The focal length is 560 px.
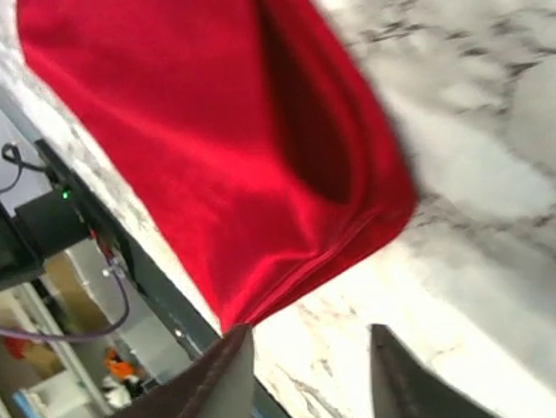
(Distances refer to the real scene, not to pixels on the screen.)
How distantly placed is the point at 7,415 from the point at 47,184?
1968 millimetres

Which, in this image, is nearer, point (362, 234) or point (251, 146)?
point (362, 234)

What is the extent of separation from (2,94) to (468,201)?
730 mm

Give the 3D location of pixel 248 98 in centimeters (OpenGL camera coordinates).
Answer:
(-1.0, 3.7, -19.5)

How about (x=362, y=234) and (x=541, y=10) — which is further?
(x=362, y=234)

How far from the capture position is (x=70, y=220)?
61.3 cm

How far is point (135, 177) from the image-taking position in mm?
344

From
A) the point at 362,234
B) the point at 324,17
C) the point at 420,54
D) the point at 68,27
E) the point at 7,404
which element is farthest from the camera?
the point at 7,404

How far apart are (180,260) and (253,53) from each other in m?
0.199

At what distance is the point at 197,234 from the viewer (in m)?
0.303

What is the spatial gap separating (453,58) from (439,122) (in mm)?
17

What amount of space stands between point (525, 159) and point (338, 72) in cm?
5.9

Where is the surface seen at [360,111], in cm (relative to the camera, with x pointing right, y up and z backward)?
(2.3, 2.7, -15.5)

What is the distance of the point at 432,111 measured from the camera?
0.137 m

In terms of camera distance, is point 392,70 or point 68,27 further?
point 68,27

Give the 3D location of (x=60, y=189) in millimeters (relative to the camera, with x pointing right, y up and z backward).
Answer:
(-231, 20, -622)

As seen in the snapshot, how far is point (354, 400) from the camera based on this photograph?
10.79 inches

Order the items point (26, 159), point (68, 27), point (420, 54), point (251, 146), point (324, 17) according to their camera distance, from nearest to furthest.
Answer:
point (420, 54) → point (324, 17) → point (251, 146) → point (68, 27) → point (26, 159)

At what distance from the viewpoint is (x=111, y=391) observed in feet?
7.606

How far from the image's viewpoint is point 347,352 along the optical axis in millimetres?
251

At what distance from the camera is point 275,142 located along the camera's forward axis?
0.186m

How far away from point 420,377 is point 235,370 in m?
0.039

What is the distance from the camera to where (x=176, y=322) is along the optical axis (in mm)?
549
